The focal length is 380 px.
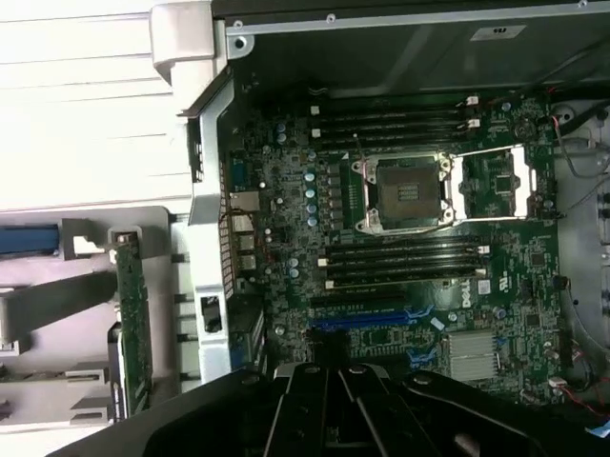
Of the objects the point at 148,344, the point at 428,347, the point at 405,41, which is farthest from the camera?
the point at 428,347

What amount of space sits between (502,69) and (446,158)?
84 mm

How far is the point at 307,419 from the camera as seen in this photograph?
8.1cm

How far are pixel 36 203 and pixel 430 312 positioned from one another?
1.309ft

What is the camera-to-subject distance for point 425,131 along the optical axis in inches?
13.73

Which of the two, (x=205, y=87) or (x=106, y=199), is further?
(x=106, y=199)

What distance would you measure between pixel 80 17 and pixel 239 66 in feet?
0.87

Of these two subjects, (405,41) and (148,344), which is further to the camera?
(148,344)

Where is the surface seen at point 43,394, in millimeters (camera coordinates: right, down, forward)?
(-253, 157, 361)

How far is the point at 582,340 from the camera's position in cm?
35.7

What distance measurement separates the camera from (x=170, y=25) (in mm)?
200

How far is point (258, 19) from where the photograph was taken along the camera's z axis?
200mm

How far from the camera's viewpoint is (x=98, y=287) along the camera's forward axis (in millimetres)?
348

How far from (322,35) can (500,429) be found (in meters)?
0.20

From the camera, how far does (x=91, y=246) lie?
35.5 centimetres

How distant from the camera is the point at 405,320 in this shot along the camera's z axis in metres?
0.35

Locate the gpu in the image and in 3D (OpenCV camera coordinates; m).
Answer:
(132, 325), at (-0.141, 0.076, 0.306)

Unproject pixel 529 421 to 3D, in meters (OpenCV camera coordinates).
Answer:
(0.051, 0.042, 0.083)
